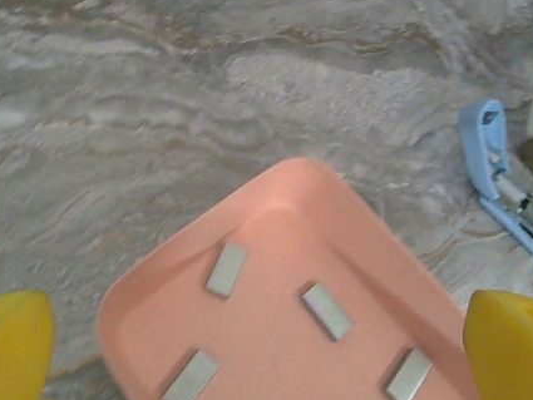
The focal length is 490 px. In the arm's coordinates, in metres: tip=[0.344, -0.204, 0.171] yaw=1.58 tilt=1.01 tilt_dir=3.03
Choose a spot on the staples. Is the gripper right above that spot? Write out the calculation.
Staples: at (226, 268)
Going straight down, the gripper lands at: (194, 386)
Gap right in the picture ≈ 0.012 m
Gap up in the picture ≈ 0.053 m
Picture right, in the arm's axes = (cos(yaw), sin(yaw)) = (cos(1.58), sin(1.58)) = (-0.009, 1.000)
Picture up, in the arm's axes = (-sin(yaw), cos(yaw)) = (-1.000, -0.009)
Move = gap right × picture right + gap up × picture up = 0.012 × (-0.009, 1.000) + 0.053 × (-1.000, -0.009) = (-0.053, 0.012) m
Goal = tip + move = (0.344, -0.204) + (-0.053, 0.012) = (0.291, -0.192) m
Length of the move = √((-0.053)² + 0.012²) = 0.054 m
Lined up (within 0.02 m)? 0.054 ≥ 0.02, so no
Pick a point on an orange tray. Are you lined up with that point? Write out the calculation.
Orange tray: at (277, 202)
Going straight down, the gripper lands at: (194, 386)
Gap right in the picture ≈ 0.040 m
Gap up in the picture ≈ 0.092 m
Picture right, in the arm's axes = (cos(yaw), sin(yaw)) = (cos(1.58), sin(1.58)) = (-0.009, 1.000)
Picture up, in the arm's axes = (-sin(yaw), cos(yaw)) = (-1.000, -0.009)
Move = gap right × picture right + gap up × picture up = 0.040 × (-0.009, 1.000) + 0.092 × (-1.000, -0.009) = (-0.092, 0.039) m
Goal = tip + move = (0.344, -0.204) + (-0.092, 0.039) = (0.252, -0.165) m
Length of the move = √((-0.092)² + 0.039²) = 0.100 m
Lined up (within 0.02 m)? 0.100 ≥ 0.02, so no
